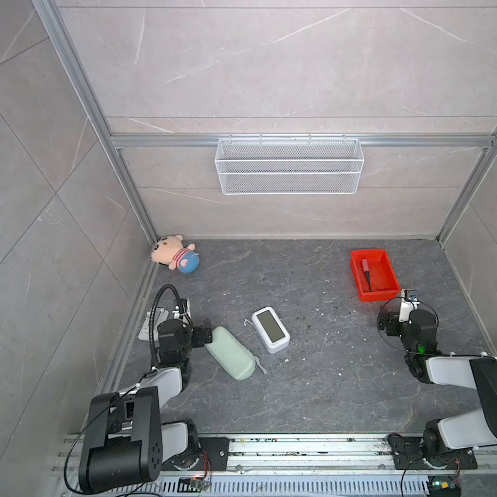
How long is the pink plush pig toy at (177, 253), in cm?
18.4
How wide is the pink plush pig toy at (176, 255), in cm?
12.1
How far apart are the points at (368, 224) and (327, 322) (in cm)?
46.9
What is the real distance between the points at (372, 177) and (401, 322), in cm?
51.6
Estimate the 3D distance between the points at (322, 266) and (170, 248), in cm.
56.0
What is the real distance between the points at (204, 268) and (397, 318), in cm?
69.8
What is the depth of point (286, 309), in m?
1.03
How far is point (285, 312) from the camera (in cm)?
101.7
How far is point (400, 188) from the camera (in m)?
1.09
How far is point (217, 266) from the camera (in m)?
1.15
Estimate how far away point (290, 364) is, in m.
0.90
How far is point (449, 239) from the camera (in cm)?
125.0
